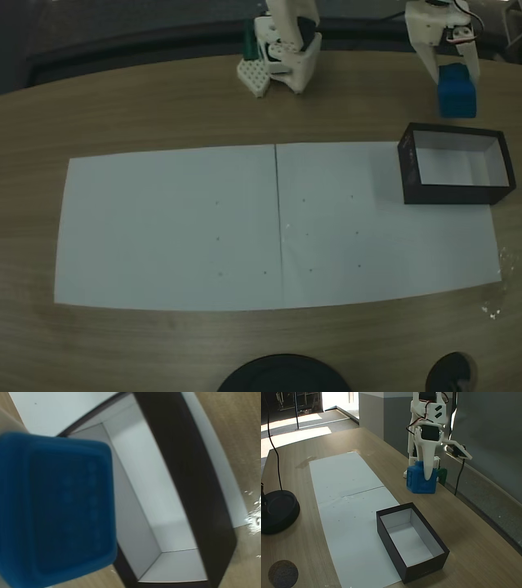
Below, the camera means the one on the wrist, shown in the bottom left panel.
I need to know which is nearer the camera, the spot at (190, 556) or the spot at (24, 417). The spot at (190, 556)
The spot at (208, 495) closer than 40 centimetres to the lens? Yep
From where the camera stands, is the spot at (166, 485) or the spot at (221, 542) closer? The spot at (221, 542)
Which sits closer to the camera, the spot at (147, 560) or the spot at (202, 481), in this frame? The spot at (202, 481)
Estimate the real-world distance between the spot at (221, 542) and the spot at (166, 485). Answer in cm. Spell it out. Eleven centimetres
